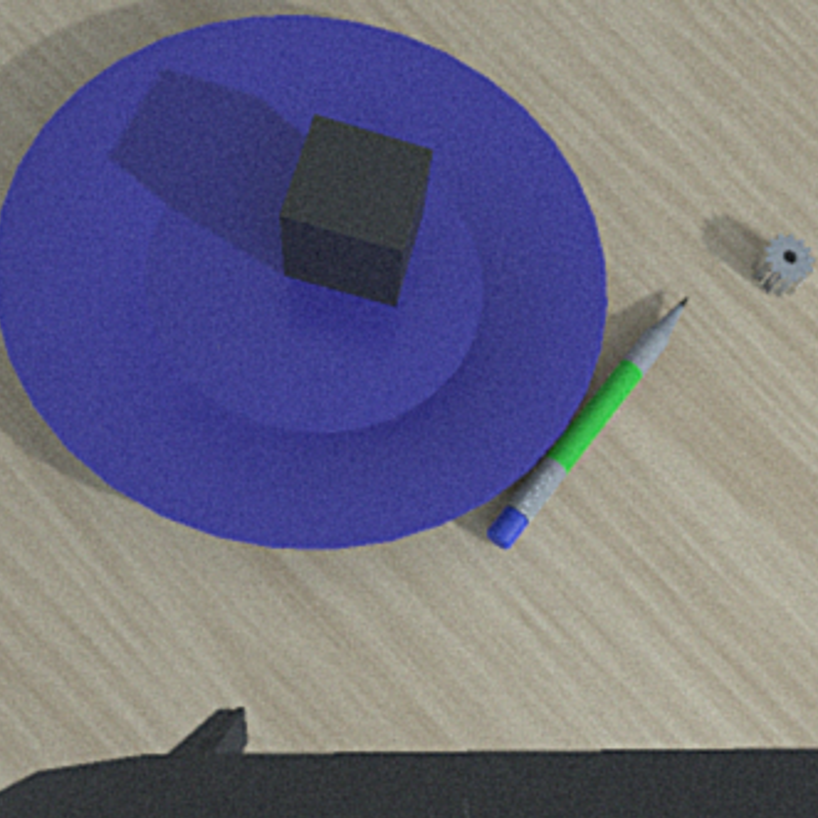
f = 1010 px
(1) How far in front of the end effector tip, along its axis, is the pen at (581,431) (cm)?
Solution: 25 centimetres forward.
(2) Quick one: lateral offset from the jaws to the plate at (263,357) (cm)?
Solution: Probably 11 centimetres left.
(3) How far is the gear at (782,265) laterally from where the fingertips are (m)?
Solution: 0.08 metres right.
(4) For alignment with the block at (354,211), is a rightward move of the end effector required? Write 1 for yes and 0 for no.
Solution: 0
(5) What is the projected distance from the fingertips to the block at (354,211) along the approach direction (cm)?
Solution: About 23 centimetres.
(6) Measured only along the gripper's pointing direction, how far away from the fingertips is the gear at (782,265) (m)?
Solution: Close to 0.30 metres.
